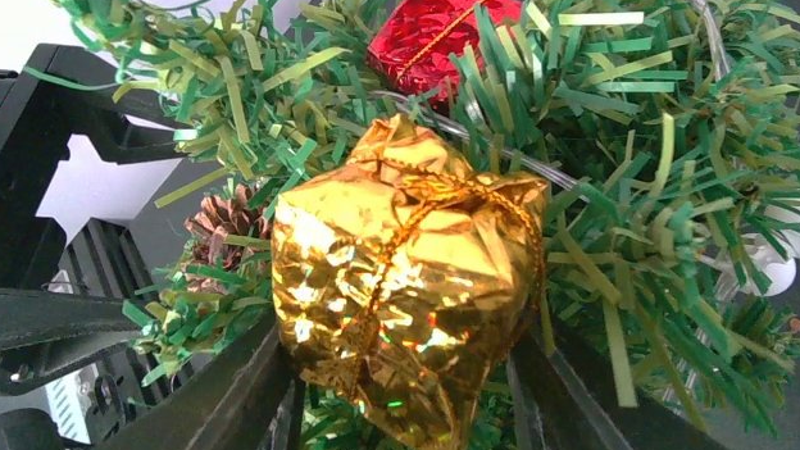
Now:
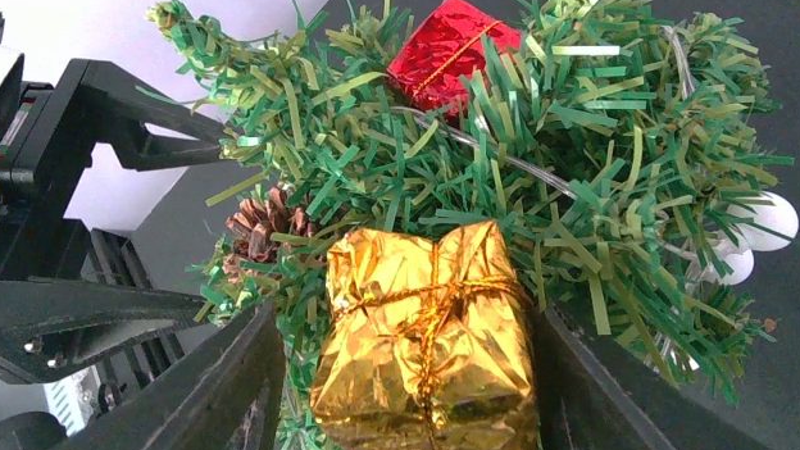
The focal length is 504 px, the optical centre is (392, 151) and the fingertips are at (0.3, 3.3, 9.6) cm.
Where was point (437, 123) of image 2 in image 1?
[420, 109]
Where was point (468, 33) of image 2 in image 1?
[461, 5]
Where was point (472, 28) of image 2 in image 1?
out of view
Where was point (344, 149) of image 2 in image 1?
[304, 142]
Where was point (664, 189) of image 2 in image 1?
[697, 191]
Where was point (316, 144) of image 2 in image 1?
[270, 136]
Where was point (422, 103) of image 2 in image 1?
[407, 86]
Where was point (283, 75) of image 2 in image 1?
[223, 52]
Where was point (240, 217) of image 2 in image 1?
[202, 217]
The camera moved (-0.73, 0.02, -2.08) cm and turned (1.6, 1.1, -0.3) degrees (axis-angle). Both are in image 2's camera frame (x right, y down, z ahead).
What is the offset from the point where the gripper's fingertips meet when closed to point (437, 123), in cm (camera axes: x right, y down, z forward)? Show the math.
Same point in image 1: (420, 109)
Lens distortion: small
With the camera's turn undone = (420, 109) rotated by (-1.6, -1.1, 0.3) degrees = (410, 123)
Disparity in x = 410 - 437 = -27 px
Pixels from centre = 410 - 392 = 18 px
Depth = (focal length * move right - pixels from centre * move ahead) / disparity = (504 * (-0.73) - 18 * (-2.08)) / (-27) = (-367.92 - (-37.44)) / (-27) = -330.48 / (-27) = 12.2 cm
Right of the camera = (x - centre x) * depth / focal length = (437 - 392) * 12.2 / 504 = 1.1 cm
Down from the camera = (y - centre y) * depth / focal length = (123 - 151) * 12.2 / 504 = -0.7 cm
Offset = (right, down, depth) - fingertips = (1.1, -0.7, 12.2) - (0.3, 3.3, 9.6) = (0.8, -4.0, 2.6) cm
Would the fingertips close on that exact spot? no
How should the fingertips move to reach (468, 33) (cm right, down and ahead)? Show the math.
Same point in image 1: (461, 5)
Lens distortion: small
With the camera's turn undone = (461, 5) rotated by (-1.6, -1.1, 0.3) degrees = (451, 21)
Disparity in x = 451 - 468 = -17 px
Pixels from centre = 451 - 392 = 59 px
Depth = (focal length * move right - pixels from centre * move ahead) / disparity = (504 * (-0.73) - 59 * (-2.08)) / (-17) = (-367.92 - (-122.72)) / (-17) = -245.2 / (-17) = 14.4 cm
Right of the camera = (x - centre x) * depth / focal length = (468 - 392) * 14.4 / 504 = 2.2 cm
Down from the camera = (y - centre y) * depth / focal length = (33 - 151) * 14.4 / 504 = -3.4 cm
Offset = (right, down, depth) - fingertips = (2.2, -3.4, 14.4) - (0.3, 3.3, 9.6) = (1.9, -6.7, 4.8) cm
Would the fingertips close on that exact spot? no
